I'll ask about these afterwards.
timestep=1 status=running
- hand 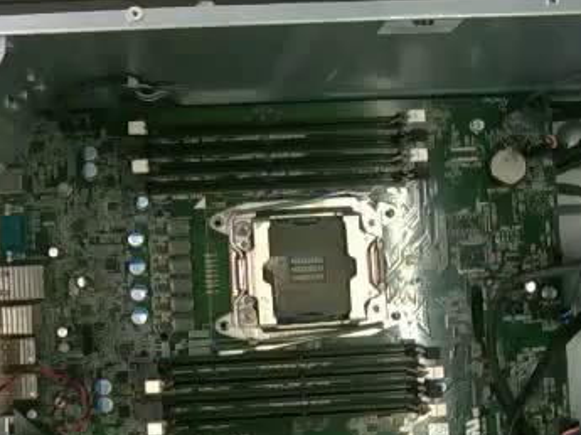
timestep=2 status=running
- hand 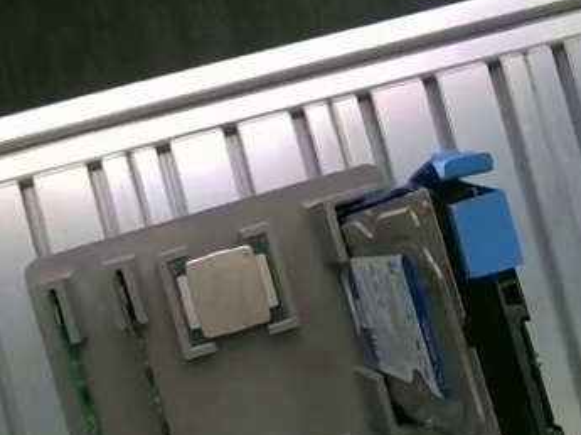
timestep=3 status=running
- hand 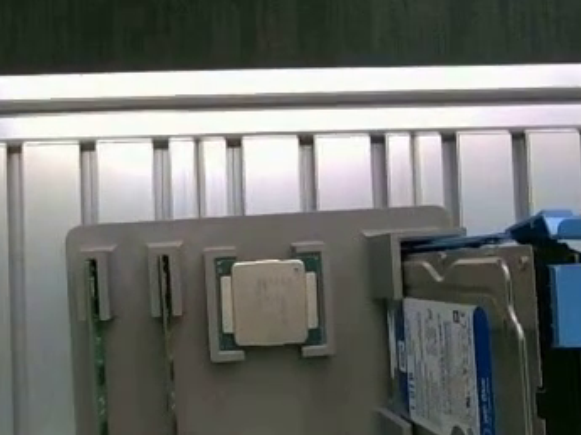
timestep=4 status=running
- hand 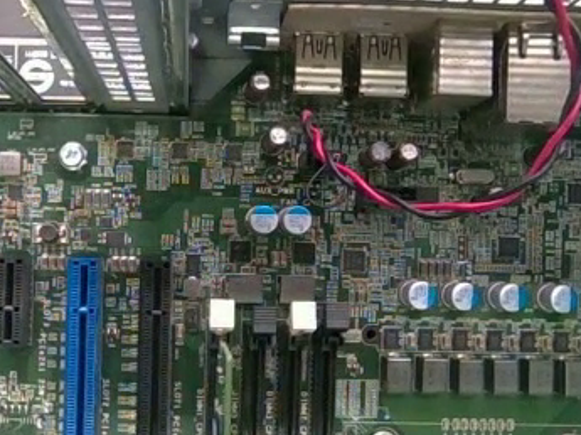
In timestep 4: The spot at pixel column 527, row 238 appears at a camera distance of 21.2 cm.
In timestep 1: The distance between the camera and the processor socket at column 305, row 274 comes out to 36.2 cm.
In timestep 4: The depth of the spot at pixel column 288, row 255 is 20.0 cm.
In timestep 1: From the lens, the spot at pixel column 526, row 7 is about 23.6 cm away.
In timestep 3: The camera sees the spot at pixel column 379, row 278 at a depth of 34.8 cm.
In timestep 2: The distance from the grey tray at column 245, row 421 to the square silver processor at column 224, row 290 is 7.4 cm.
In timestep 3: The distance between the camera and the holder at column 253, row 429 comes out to 34.5 cm.
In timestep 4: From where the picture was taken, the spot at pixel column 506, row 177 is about 21.1 cm away.
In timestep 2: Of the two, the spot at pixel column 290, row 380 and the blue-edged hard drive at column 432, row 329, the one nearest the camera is the blue-edged hard drive at column 432, row 329.
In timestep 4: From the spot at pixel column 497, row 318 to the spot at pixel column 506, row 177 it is 4.2 cm.
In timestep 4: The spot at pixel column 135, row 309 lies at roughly 19.2 cm from the camera.
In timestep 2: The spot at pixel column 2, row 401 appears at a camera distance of 34.8 cm.
